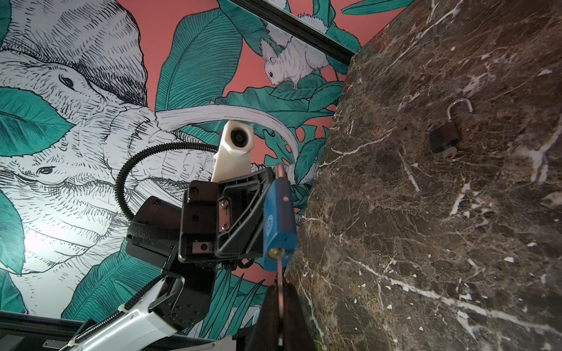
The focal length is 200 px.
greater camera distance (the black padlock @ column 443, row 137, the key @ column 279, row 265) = black padlock
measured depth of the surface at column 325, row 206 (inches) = 20.5
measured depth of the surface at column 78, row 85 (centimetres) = 51.9
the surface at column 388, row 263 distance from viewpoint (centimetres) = 29.3
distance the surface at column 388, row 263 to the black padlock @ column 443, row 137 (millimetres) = 181
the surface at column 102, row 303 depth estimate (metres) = 0.581
